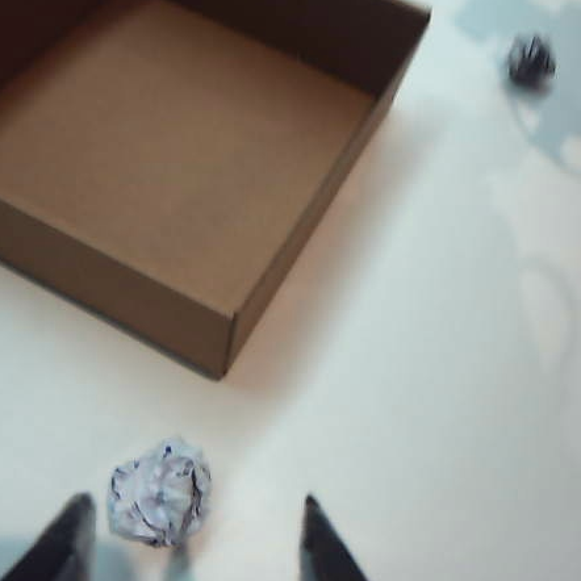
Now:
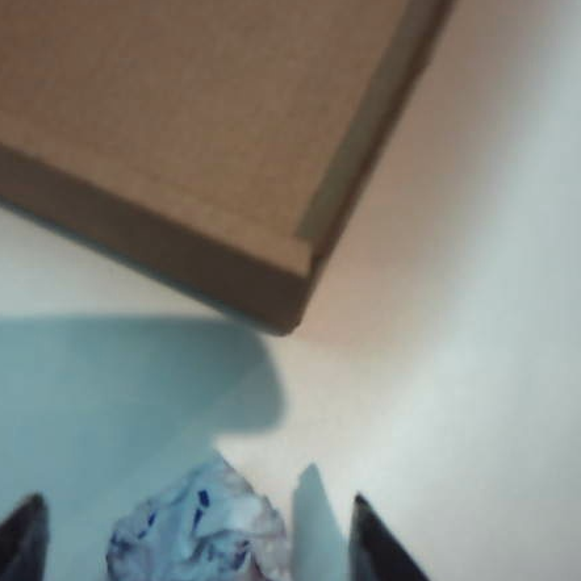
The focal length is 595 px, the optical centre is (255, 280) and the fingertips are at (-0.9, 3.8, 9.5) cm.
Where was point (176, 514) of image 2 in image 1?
[152, 462]
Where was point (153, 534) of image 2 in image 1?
[138, 471]
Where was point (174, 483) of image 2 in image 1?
[149, 450]
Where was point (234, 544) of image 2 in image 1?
[184, 464]
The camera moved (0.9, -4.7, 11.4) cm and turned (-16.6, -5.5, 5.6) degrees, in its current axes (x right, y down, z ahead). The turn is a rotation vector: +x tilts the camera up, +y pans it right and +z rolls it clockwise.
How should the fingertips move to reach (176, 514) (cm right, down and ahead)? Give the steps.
Same point in image 1: (152, 462)
Lens distortion: small
Corrected for the turn = (152, 462) rotated by (16.6, 5.5, -5.6) degrees = (223, 289)
Disparity in y = 289 - 514 = -225 px
Pixels from centre = 289 - 280 = 9 px
Depth = (focal length * move down - pixels from centre * move ahead) / disparity = (595 * (-4.7) - 9 * 11.4) / (-225) = (-2796.5 - 102.6) / (-225) = -2899.1 / (-225) = 12.9 cm
Right of the camera = (x - centre x) * depth / focal length = (176 - 255) * 12.9 / 595 = -1.7 cm
Down from the camera = (y - centre y) * depth / focal length = (514 - 280) * 12.9 / 595 = 5.1 cm
Offset = (right, down, depth) - fingertips = (-1.7, 5.1, 12.9) - (-0.9, 3.8, 9.5) = (-0.8, 1.3, 3.4) cm
Would the fingertips close on that exact spot? no
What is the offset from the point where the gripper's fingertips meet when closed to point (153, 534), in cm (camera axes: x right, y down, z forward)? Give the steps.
Same point in image 1: (138, 471)
Lens distortion: small
Corrected for the turn = (138, 471) rotated by (16.6, 5.5, -5.6) degrees = (211, 298)
Disparity in y = 298 - 534 = -236 px
Pixels from centre = 298 - 280 = 18 px
Depth = (focal length * move down - pixels from centre * move ahead) / disparity = (595 * (-4.7) - 18 * 11.4) / (-236) = (-2796.5 - 205.2) / (-236) = -3001.7 / (-236) = 12.7 cm
Right of the camera = (x - centre x) * depth / focal length = (153 - 255) * 12.7 / 595 = -2.2 cm
Down from the camera = (y - centre y) * depth / focal length = (534 - 280) * 12.7 / 595 = 5.4 cm
Offset = (right, down, depth) - fingertips = (-2.2, 5.4, 12.7) - (-0.9, 3.8, 9.5) = (-1.3, 1.6, 3.2) cm
Would the fingertips close on that exact spot? no
